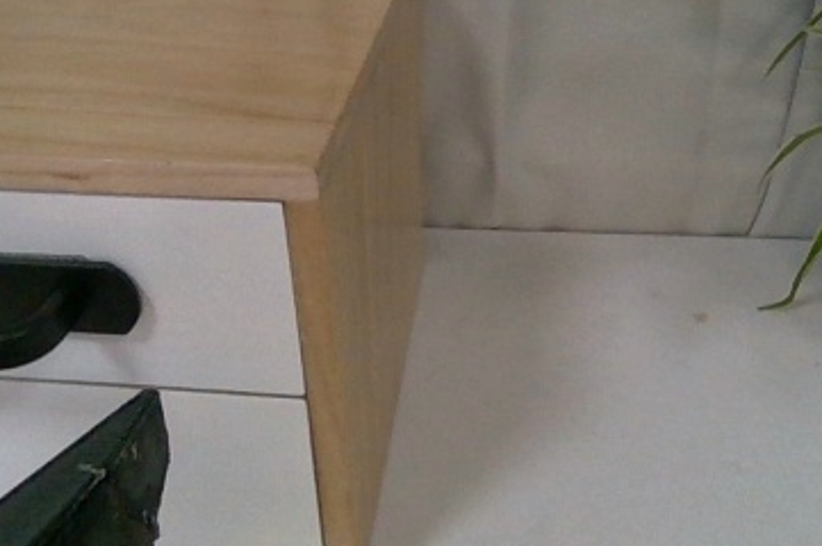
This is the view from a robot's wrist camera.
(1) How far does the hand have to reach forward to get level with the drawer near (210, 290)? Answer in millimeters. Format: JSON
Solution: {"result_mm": 167}
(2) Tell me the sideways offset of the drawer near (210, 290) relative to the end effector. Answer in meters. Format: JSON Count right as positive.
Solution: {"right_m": -0.086}
